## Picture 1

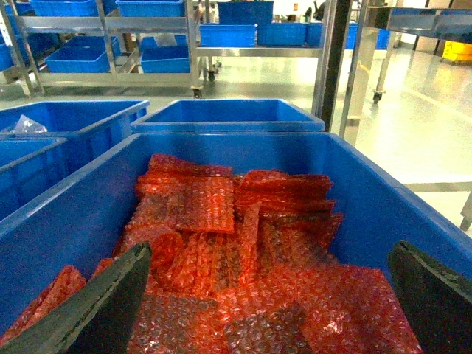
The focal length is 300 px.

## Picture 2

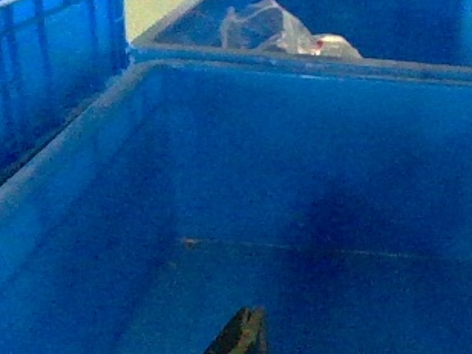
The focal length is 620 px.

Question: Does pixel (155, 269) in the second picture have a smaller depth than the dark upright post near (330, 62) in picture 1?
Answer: Yes

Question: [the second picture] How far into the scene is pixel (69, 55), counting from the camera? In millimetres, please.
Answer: ~791 mm

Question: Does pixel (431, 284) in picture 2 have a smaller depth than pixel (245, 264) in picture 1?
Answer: No

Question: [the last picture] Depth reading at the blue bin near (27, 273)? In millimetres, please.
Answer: ~306 mm

